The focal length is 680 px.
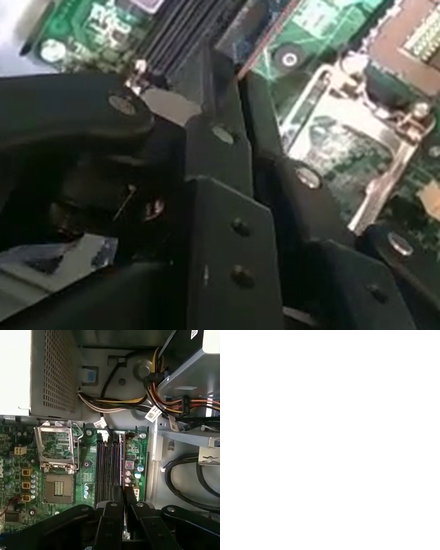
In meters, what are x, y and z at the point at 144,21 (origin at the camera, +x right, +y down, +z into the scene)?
(-0.026, -0.050, 0.233)

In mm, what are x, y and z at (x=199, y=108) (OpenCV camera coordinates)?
(-4, -11, 135)

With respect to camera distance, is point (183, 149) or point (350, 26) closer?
point (183, 149)

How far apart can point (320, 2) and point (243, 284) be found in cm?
17.1

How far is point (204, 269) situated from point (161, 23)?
0.16m

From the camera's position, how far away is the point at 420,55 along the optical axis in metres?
0.25

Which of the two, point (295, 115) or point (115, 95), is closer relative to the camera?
point (115, 95)

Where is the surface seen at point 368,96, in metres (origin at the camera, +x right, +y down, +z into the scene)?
(0.056, -0.026, 0.254)

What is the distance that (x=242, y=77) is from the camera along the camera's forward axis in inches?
6.03

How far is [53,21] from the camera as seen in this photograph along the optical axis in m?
0.23

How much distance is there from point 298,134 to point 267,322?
179mm

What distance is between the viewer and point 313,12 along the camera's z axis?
9.36 inches

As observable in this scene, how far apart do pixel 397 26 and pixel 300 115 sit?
47 mm

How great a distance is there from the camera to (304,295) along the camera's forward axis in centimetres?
9.8

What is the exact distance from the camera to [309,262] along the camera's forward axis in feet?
0.33

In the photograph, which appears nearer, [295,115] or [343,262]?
[343,262]

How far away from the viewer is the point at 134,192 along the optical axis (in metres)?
0.11

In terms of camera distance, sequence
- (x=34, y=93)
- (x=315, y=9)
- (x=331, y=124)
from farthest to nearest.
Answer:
(x=331, y=124) → (x=315, y=9) → (x=34, y=93)

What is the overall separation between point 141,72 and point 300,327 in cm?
16.1

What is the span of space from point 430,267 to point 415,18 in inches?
5.80

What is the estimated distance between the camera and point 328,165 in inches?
10.84

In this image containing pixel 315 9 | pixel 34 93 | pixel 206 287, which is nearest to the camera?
pixel 206 287

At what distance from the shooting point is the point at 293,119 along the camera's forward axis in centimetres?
25.2
